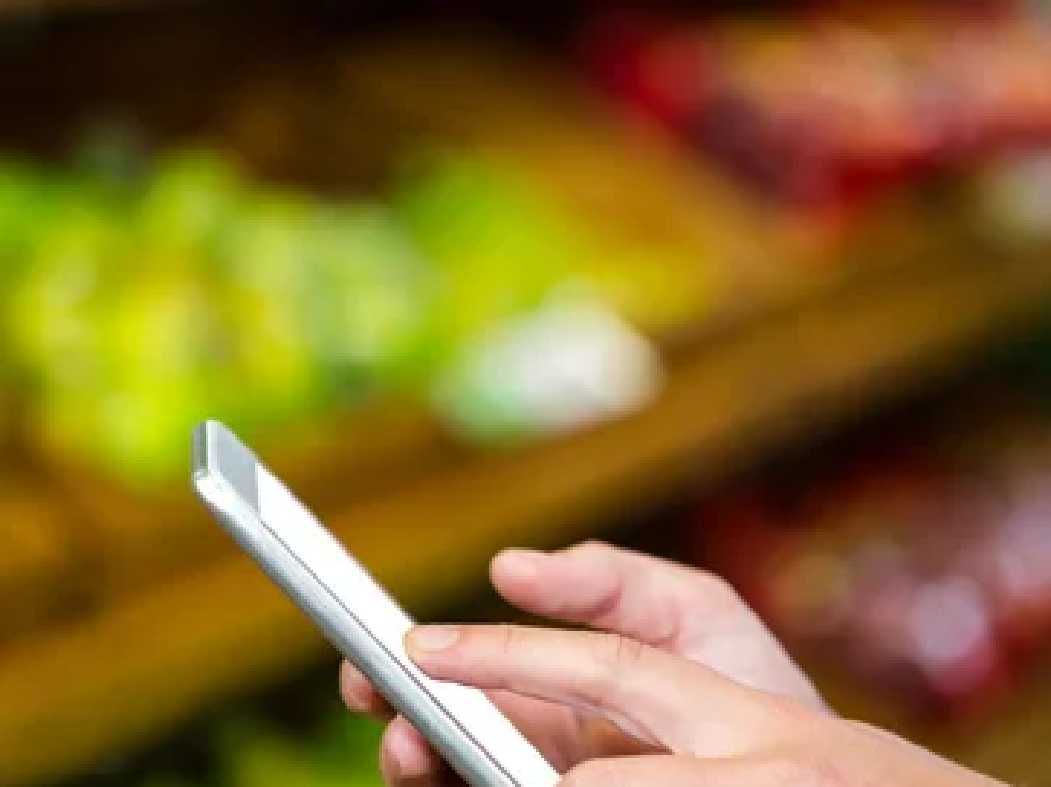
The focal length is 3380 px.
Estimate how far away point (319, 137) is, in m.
1.841
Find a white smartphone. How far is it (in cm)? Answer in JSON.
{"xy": [380, 643], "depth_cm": 76.0}
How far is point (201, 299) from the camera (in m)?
1.469
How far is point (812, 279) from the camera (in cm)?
177.4
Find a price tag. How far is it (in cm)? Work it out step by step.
Position in the image: (551, 374)
Edges: (435, 403), (652, 345)
Apparent size = √((652 − 435)² + (403 − 345)²) = 225 px
Actual size ≈ 10.5 cm
Distance = focal length × actual size ÷ apparent size = 3380 × 10.5 ÷ 225 = 157.7 cm
